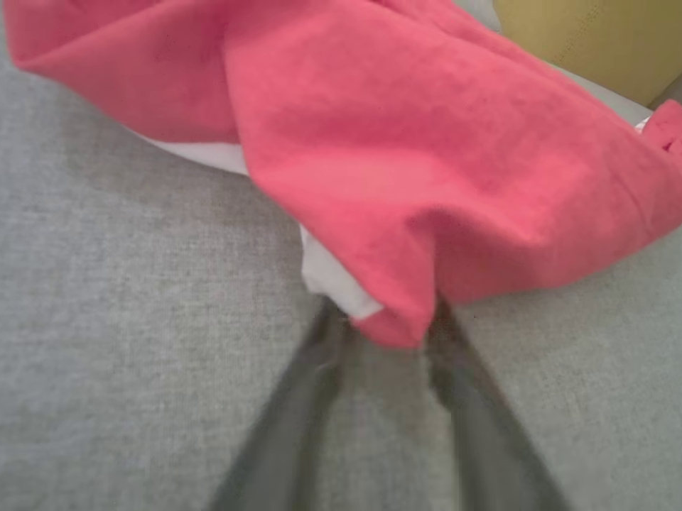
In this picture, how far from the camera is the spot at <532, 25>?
21in
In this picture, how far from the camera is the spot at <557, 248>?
4in
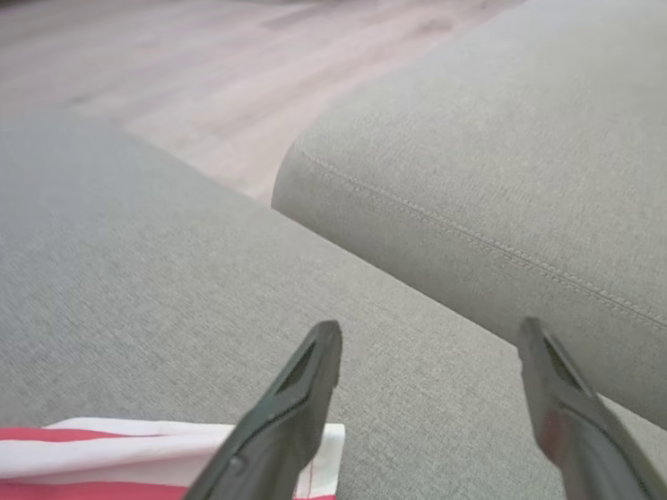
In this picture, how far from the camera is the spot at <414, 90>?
21in
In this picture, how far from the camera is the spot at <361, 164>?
18in
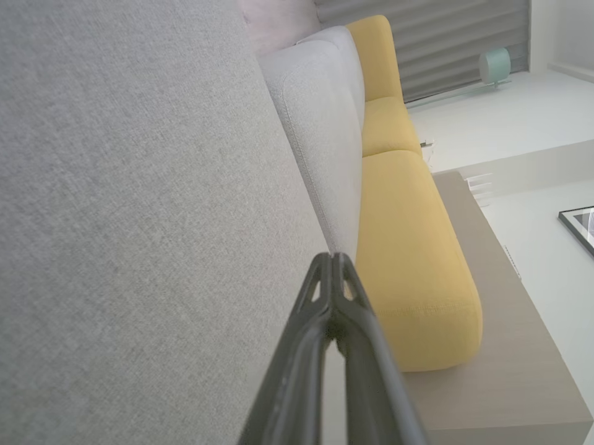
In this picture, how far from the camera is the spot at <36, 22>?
6in
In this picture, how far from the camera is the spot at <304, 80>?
27in
